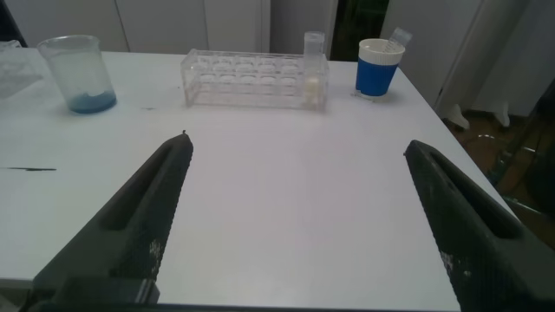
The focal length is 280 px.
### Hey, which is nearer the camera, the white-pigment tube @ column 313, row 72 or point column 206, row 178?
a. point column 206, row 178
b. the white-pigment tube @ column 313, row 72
a.

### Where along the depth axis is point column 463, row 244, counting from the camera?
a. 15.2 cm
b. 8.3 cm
b.

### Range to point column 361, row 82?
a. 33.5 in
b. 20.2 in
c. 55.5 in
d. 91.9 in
b.

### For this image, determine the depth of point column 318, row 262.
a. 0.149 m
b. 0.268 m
b.

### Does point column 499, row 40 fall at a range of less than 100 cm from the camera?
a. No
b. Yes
a.

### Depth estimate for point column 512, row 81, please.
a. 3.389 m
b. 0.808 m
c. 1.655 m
c.

